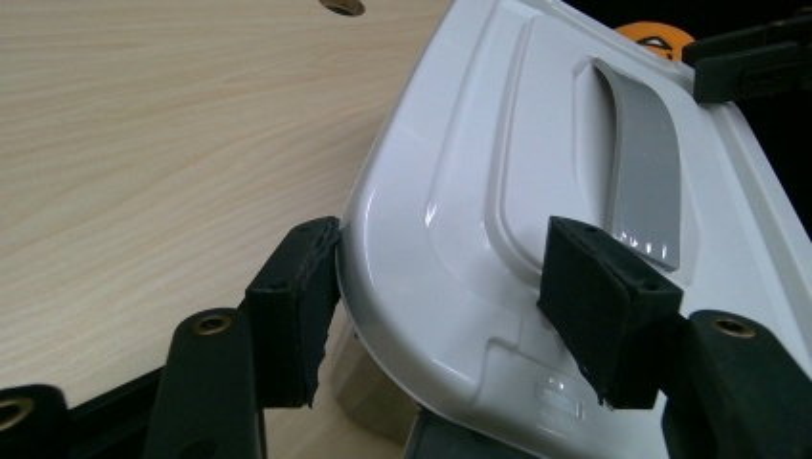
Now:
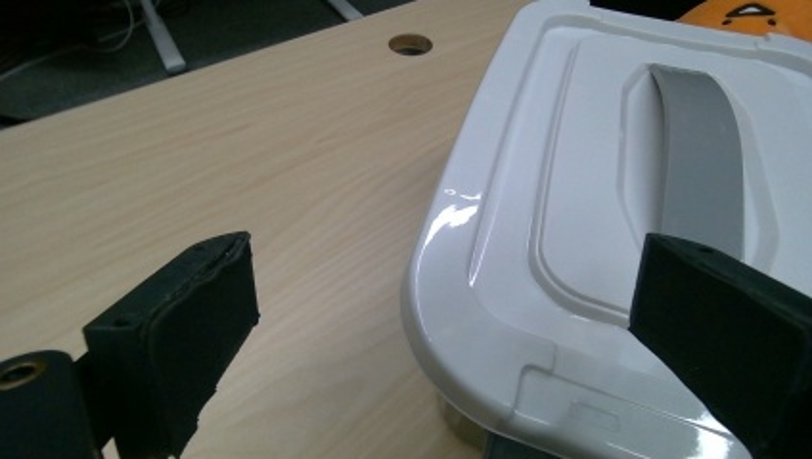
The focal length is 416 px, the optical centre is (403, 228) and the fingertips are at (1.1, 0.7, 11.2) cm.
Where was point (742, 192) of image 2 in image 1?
[679, 189]
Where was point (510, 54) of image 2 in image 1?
[467, 12]
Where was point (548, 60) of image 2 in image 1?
[503, 27]
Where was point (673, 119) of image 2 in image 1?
[619, 107]
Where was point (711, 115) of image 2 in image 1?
[654, 113]
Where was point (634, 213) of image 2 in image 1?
[585, 189]
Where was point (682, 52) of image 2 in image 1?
[618, 56]
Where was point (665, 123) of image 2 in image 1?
[615, 110]
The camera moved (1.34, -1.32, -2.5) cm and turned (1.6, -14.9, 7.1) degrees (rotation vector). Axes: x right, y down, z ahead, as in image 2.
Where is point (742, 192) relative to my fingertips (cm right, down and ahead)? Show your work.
In image 1: (679, 189)
Lens distortion: small
Without the rotation = (679, 189) rotated by (-1.6, 14.9, -7.1) degrees = (862, 142)
Shift in x = 862 − 742 = 120 px
Pixels from centre = 862 − 403 = 459 px
Depth = (focal length × move right − pixels from centre × move ahead) ÷ shift = (416 × 1.34 − 459 × (-2.5)) ÷ 120 = (557.44 − (-1147.5)) ÷ 120 = 1704.94 ÷ 120 = 14.2 cm
Right of the camera = (x − centre x) × depth ÷ focal length = (742 − 403) × 14.2 ÷ 416 = 11.6 cm
Down from the camera = (y − centre y) × depth ÷ focal length = (192 − 228) × 14.2 ÷ 416 = -1.2 cm
From the fingertips = (right, down, depth) − fingertips = (11.6, -1.2, 14.2) − (1.1, 0.7, 11.2) = (10.5, -1.9, 3.0) cm
If I closed now, would that point be between the fingertips? no
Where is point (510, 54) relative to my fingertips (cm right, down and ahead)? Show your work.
In image 1: (467, 12)
Lens distortion: small
Without the rotation = (467, 12) rotated by (-1.6, 14.9, -7.1) degrees = (554, -1)
Shift in y = -1 − 54 = -55 px
Pixels from centre = -1 − 228 = -229 px
Depth = (focal length × move down − pixels from centre × move ahead) ÷ shift = (416 × (-1.32) − (-229) × (-2.5)) ÷ (-55) = (-549.12 − 572.5) ÷ (-55) = -1121.62 ÷ (-55) = 20.4 cm
Right of the camera = (x − centre x) × depth ÷ focal length = (510 − 403) × 20.4 ÷ 416 = 5.2 cm
Down from the camera = (y − centre y) × depth ÷ focal length = (54 − 228) × 20.4 ÷ 416 = -8.5 cm
From the fingertips = (right, down, depth) − fingertips = (5.2, -8.5, 20.4) − (1.1, 0.7, 11.2) = (4.1, -9.2, 9.2) cm
If I closed now, would that point be between the fingertips? no
